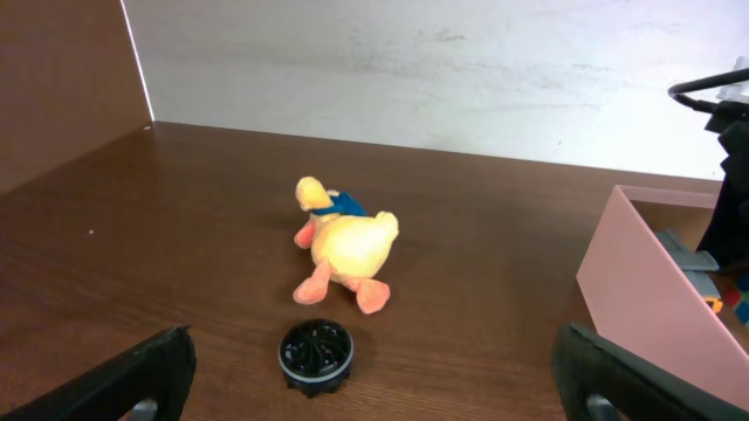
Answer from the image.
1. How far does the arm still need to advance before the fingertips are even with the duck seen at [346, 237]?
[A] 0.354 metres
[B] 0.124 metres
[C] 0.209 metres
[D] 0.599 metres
[C] 0.209 metres
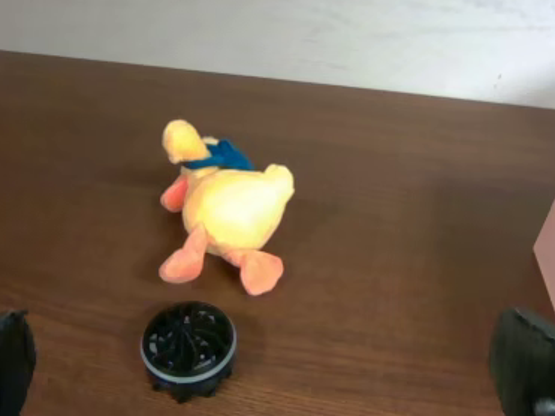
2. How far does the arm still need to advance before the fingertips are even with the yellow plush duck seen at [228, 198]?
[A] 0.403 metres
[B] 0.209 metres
[B] 0.209 metres
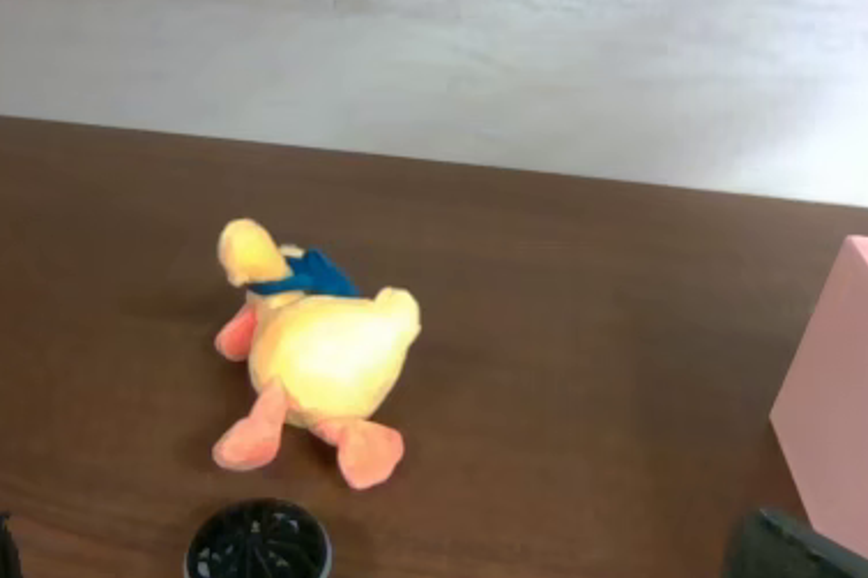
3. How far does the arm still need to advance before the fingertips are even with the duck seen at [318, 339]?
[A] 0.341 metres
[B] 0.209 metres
[B] 0.209 metres
